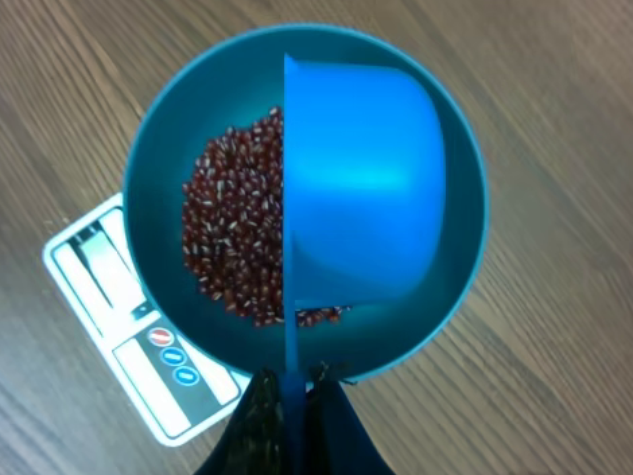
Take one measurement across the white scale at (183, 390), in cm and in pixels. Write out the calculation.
Real size ≈ 15.2 cm
Opposite edges: (74, 223), (212, 423)
Size in pixels = sqrt((212 - 74)^2 + (423 - 223)^2) = 243 px
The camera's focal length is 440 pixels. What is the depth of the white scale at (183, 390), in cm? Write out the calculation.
Depth = focal length * real size / size in pixels = 440 * 15.2 / 243 = 27.5 cm
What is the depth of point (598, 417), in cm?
30.4
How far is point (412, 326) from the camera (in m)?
0.21
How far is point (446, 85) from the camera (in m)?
0.32
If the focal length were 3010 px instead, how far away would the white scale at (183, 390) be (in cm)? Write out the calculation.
Depth = focal length * real size / size in pixels = 3010 * 15.2 / 243 = 188.3 cm
